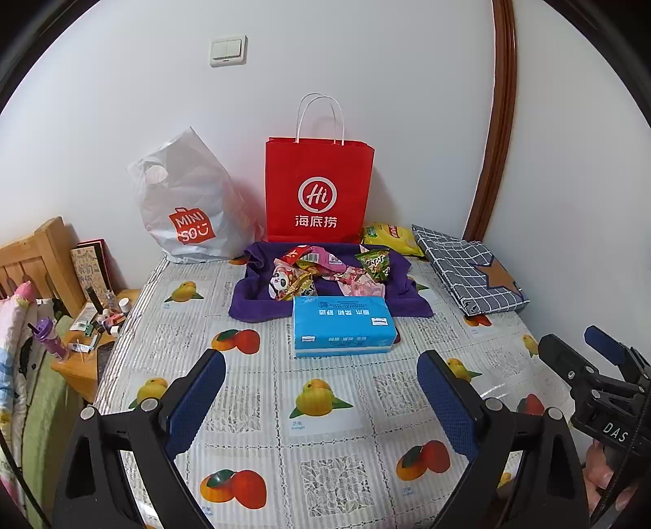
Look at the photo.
Operator: Given the spot at (302, 212) and the tissue box @ (344, 325), return the one closer to the camera. Reply in plain English.
Robot: The closer one is the tissue box @ (344, 325).
Operator: how far the spot at (507, 162) from the tissue box @ (344, 325)
Reply in plain English.
Robot: Around 74.6 cm.
Operator: How far off is the spot at (282, 328) from the spot at (281, 382)? Reply in plain English.
Robot: Estimated: 10.8 cm.
Operator: Looking at this photo, what's the depth of the spot at (184, 193)? Reply in plain English.
Robot: It's roughly 41.3 cm from the lens.
Operator: Which would the camera see as farther away: the spot at (282, 328) or the spot at (365, 326)? Reply in plain English.
Robot: Looks like the spot at (282, 328).
Operator: Which of the spot at (281, 382) and the spot at (507, 162) is at the front, depth-wise? Reply in plain English.
Robot: The nearer one is the spot at (281, 382).
